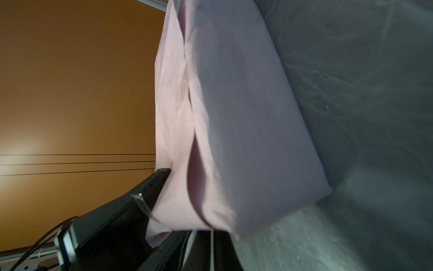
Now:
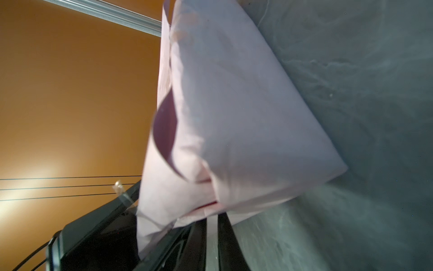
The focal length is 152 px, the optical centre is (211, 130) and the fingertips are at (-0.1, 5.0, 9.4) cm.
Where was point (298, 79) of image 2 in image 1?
[298, 86]
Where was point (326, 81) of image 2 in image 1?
[324, 94]
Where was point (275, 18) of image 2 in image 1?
[283, 17]
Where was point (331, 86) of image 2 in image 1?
[328, 99]
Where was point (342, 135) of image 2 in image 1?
[331, 144]
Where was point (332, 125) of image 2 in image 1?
[324, 134]
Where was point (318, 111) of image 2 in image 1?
[313, 120]
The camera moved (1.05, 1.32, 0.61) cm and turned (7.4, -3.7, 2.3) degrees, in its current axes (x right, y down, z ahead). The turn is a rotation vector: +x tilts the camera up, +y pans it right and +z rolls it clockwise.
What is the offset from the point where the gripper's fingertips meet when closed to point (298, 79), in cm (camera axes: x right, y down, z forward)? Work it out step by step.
Same point in image 1: (298, 86)
Lens distortion: small
Corrected for the turn = (298, 86) rotated by (-7.4, 3.7, -2.3) degrees = (307, 102)
Parallax in y = 102 − 79 = 23 px
Pixels from centre = 102 − 130 = -28 px
Depth = (focal length × move down − pixels from centre × move ahead) ÷ parallax = (152 × 1.32 − (-28) × 0.61) ÷ 23 = (200.64 − (-17.08)) ÷ 23 = 217.72 ÷ 23 = 9.5 cm
Right of the camera ≈ 5.4 cm
Down from the camera ≈ -3.0 cm
Offset = (right, down, depth) − fingertips = (5.4, -3.0, 9.5) − (-0.1, 5.0, 9.4) = (5.5, -8.0, 0.1) cm
Between the fingers? no
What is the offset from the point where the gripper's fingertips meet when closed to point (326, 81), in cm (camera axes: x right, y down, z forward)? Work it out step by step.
Same point in image 1: (324, 94)
Lens distortion: small
Corrected for the turn = (324, 94) rotated by (-7.4, 3.7, -2.3) degrees = (336, 108)
Parallax in y = 108 − 81 = 27 px
Pixels from centre = 108 − 130 = -22 px
Depth = (focal length × move down − pixels from centre × move ahead) ÷ parallax = (152 × 1.32 − (-22) × 0.61) ÷ 27 = (200.64 − (-13.42)) ÷ 27 = 214.06 ÷ 27 = 7.9 cm
Right of the camera ≈ 6.0 cm
Down from the camera ≈ -2.4 cm
Offset = (right, down, depth) − fingertips = (6.0, -2.4, 7.9) − (-0.1, 5.0, 9.4) = (6.1, -7.4, -1.5) cm
Between the fingers? no
